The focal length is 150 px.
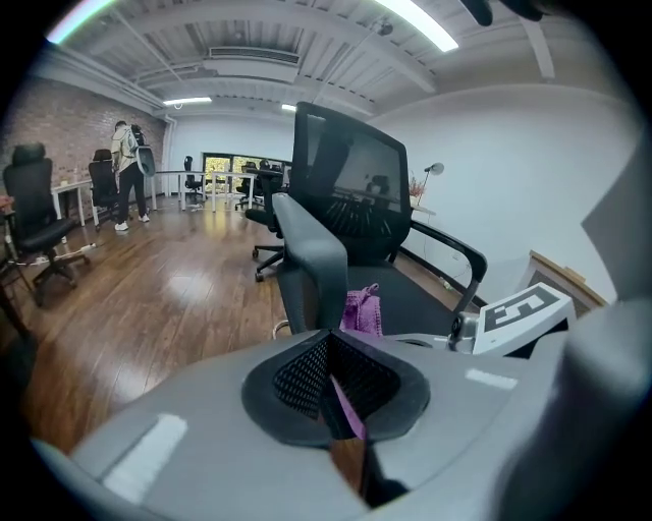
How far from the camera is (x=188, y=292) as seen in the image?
2.475 feet

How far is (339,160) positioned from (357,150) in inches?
3.64

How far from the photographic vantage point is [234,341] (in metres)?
0.597

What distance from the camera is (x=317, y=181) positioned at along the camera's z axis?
0.400 metres

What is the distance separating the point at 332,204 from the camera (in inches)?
17.22

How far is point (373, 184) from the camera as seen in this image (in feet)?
1.614

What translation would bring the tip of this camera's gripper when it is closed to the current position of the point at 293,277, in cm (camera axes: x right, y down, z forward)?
(-9.5, 0.4, 29.4)

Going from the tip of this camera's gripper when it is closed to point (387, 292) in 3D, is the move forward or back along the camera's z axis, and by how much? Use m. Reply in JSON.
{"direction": "forward", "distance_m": 0.323}

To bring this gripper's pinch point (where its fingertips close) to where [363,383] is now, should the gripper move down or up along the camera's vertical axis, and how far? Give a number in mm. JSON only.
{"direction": "down", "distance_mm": 19}

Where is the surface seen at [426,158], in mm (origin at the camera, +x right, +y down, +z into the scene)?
(1520, -1493, 1870)

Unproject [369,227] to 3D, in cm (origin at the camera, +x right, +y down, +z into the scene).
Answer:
(15.1, -10.1, 52.8)

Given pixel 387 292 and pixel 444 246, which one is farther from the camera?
pixel 444 246

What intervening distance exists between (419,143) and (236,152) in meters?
4.622

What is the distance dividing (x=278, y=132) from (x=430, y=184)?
4.254 m

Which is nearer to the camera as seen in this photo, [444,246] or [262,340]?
[262,340]

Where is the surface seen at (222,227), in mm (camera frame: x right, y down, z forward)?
(-1421, -391, 1859)

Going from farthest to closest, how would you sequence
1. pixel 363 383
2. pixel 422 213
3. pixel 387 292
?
1. pixel 422 213
2. pixel 387 292
3. pixel 363 383

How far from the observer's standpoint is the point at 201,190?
3.476 m

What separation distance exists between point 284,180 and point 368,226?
4886mm

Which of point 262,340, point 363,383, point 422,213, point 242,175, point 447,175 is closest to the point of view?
point 363,383

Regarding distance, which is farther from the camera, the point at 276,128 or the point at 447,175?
the point at 276,128

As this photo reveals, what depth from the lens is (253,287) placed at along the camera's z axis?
968 millimetres

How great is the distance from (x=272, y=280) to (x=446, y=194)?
229.8cm

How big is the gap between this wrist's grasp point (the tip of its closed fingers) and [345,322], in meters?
0.044

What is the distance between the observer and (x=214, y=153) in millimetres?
3452

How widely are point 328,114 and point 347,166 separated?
0.201 metres

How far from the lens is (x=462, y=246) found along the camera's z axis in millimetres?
389
